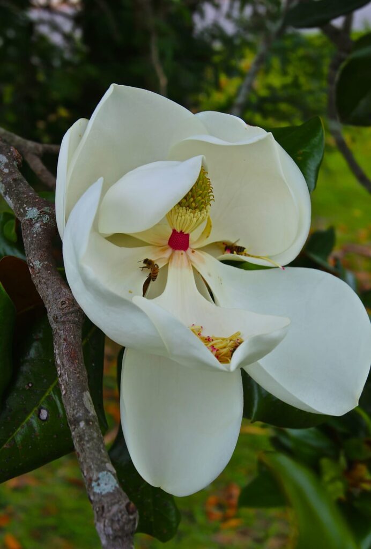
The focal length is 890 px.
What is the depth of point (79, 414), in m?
0.439
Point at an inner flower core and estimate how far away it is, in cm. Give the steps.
Location: (192, 206)
Opposite edges: (169, 245), (207, 172)
Size in the image = √((207 - 169)² + (245 - 172)²) = 82 px
Actual size ≈ 5.1 cm
Depth = focal length × actual size / size in the image = 890 × 5.1 / 82 = 55.4 cm
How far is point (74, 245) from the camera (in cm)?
47.4
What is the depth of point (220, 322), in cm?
54.0
